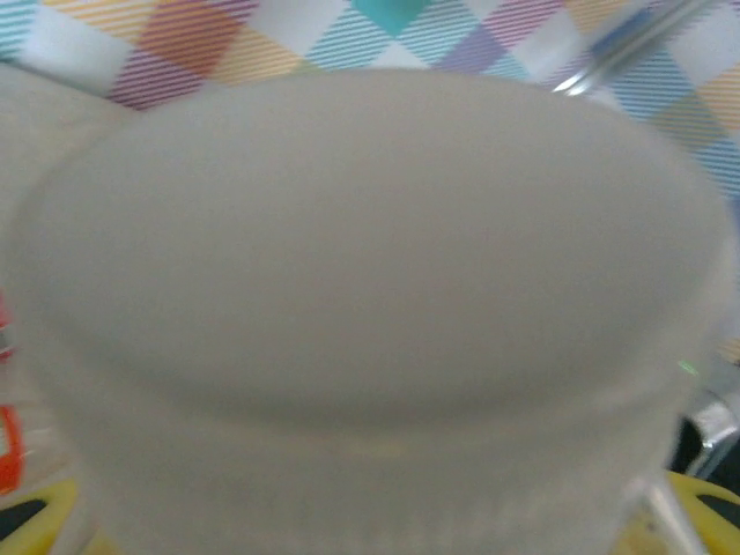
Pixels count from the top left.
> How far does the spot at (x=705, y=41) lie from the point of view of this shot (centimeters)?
Along the camera's viewing axis, the spot at (x=705, y=41) is 67.2 centimeters out.
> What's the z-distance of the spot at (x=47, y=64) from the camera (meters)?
The z-distance from the camera to the spot at (x=47, y=64) is 0.484 meters.
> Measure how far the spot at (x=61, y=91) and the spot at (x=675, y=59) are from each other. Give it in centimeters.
The 3D distance between the spot at (x=61, y=91) and the spot at (x=675, y=59) comes to 85.1 centimeters.
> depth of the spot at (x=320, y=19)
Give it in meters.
In this image, the depth of the spot at (x=320, y=19) is roughly 0.536 meters.
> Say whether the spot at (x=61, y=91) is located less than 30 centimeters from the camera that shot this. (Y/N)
N
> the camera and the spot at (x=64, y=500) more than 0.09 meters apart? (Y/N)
N
